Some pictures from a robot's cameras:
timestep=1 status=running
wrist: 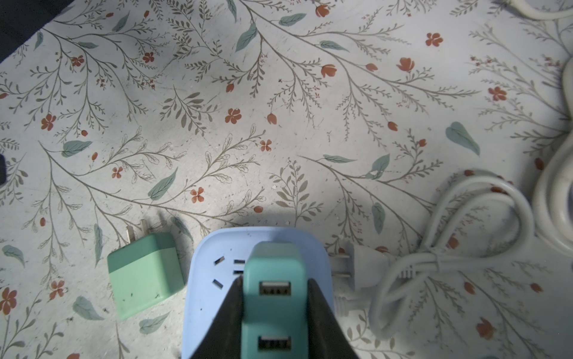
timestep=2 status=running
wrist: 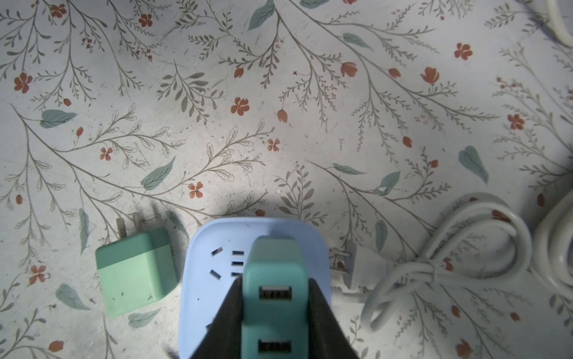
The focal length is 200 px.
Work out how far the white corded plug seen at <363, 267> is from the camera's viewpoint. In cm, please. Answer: 15.1 cm
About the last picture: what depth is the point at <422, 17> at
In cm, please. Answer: 19.3 cm
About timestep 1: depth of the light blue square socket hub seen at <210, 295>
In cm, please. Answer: 13.3 cm
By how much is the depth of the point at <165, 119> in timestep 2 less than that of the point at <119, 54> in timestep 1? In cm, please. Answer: 5.4 cm
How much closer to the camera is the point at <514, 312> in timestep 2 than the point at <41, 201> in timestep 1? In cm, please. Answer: 4.4 cm
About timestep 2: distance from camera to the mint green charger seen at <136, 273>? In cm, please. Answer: 13.6 cm
